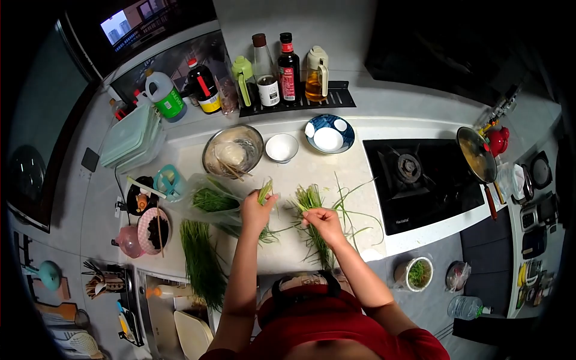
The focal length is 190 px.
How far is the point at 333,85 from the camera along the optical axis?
0.622 meters

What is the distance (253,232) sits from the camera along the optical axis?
380mm

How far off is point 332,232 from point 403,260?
4.386 feet

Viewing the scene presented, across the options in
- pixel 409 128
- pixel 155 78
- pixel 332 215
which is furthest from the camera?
pixel 409 128

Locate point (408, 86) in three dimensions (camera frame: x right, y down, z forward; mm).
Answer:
(537, -423, 612)

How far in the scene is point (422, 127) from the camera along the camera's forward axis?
2.533 ft

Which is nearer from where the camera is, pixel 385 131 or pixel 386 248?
pixel 386 248

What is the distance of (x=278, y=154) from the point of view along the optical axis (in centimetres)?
74.9

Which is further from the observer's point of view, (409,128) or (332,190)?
(409,128)

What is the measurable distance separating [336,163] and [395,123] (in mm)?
397

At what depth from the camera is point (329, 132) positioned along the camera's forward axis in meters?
0.829

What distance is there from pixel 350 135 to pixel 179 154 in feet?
2.764

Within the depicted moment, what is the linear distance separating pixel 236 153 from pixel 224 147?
0.179 ft

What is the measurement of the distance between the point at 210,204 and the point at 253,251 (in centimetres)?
33.9

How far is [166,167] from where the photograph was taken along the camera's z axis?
0.702 metres

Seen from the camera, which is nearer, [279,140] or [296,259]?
[296,259]

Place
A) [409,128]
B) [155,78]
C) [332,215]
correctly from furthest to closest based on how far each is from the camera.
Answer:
[409,128], [155,78], [332,215]

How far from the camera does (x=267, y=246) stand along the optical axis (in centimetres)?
63.2

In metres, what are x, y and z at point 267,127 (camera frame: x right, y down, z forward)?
(-0.091, -0.244, 0.804)

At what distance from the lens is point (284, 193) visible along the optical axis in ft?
2.364

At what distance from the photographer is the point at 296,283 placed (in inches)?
18.80

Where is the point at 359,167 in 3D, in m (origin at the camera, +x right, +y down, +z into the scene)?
(0.301, -0.061, 0.740)

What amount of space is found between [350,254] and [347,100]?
0.505 meters
